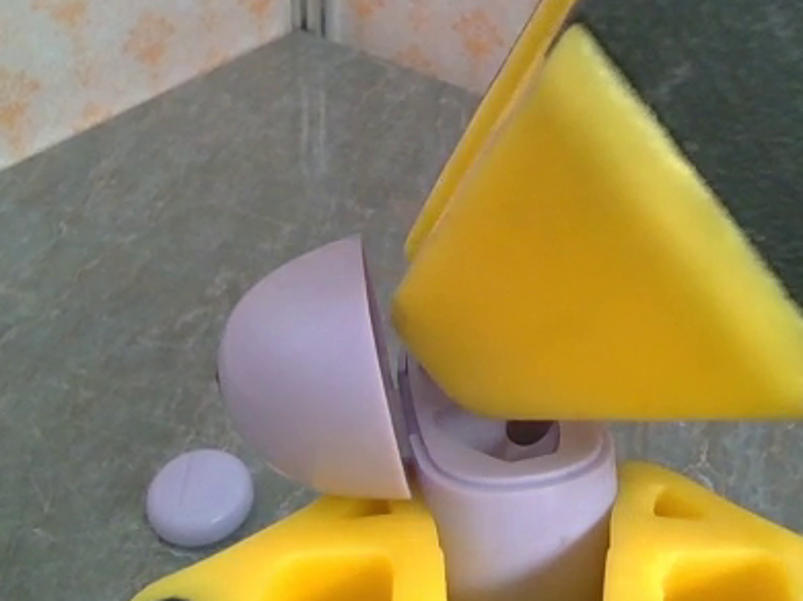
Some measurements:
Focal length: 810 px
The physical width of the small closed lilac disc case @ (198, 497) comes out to 4.9 centimetres.
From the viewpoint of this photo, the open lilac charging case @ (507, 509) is 7.3 centimetres away.
